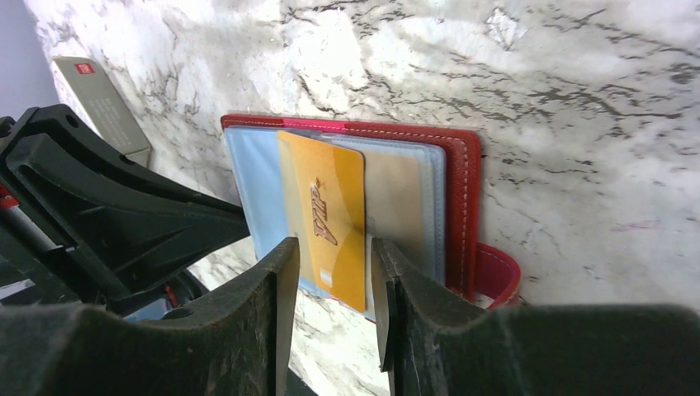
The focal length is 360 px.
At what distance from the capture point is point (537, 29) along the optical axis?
0.10 m

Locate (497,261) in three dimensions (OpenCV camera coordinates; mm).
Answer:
(52, 22, 128)

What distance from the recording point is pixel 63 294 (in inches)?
7.26

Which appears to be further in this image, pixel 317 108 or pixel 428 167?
pixel 317 108

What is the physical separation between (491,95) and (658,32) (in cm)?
4.0

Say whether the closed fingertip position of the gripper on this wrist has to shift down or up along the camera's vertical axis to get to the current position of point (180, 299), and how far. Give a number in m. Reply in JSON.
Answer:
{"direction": "down", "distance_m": 0.103}

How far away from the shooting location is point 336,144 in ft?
0.50

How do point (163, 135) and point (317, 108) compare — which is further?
point (163, 135)

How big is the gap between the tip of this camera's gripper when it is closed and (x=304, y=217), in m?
0.04

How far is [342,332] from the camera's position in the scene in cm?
22.3

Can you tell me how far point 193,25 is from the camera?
0.683 feet

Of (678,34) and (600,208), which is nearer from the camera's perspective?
(678,34)

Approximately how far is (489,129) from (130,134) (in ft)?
1.07

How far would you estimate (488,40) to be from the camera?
0.10m

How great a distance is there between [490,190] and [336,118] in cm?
7.3

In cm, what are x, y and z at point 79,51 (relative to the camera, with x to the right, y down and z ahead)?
(-28.7, -15.7, 37.2)

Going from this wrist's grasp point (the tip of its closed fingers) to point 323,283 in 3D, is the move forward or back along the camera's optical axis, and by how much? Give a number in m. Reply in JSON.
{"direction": "forward", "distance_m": 0.045}

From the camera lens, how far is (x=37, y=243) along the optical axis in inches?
6.73

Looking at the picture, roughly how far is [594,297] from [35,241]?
236 mm

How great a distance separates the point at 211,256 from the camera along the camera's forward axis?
1.093ft

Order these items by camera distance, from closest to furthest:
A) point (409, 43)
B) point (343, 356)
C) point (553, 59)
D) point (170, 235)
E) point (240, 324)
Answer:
point (240, 324) < point (553, 59) < point (409, 43) < point (170, 235) < point (343, 356)

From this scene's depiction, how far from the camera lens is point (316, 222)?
18.0 centimetres

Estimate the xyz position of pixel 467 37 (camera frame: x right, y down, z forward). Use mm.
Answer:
(35, -50, 109)

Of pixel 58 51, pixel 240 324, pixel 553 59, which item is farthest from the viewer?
pixel 58 51

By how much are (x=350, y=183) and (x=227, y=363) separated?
0.10 metres

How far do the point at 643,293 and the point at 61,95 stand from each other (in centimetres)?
45.8

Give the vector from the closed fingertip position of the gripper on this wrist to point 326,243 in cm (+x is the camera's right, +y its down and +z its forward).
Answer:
(-0.6, 0.3, 3.1)
